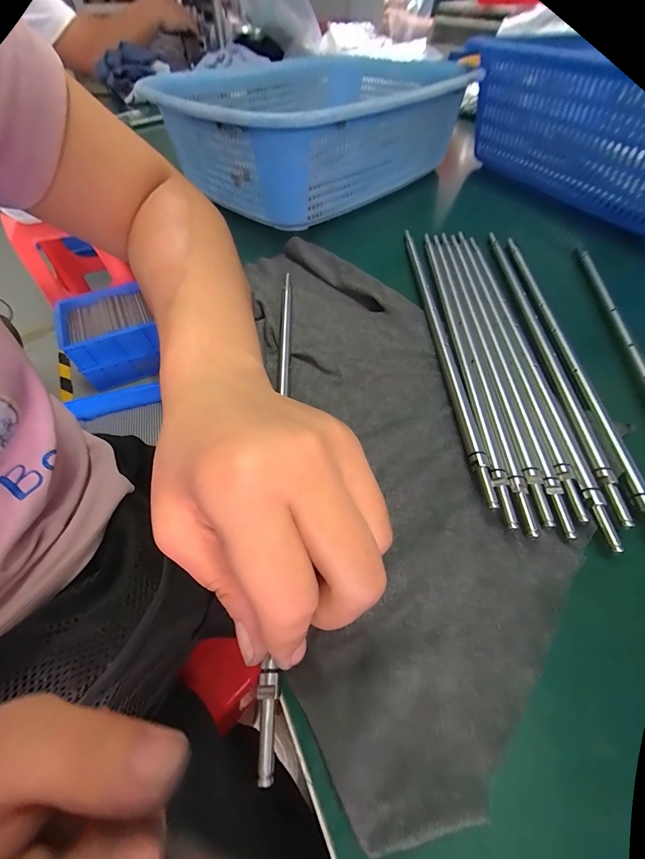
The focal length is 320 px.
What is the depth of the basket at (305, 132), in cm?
34.2
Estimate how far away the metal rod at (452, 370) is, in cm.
21.4
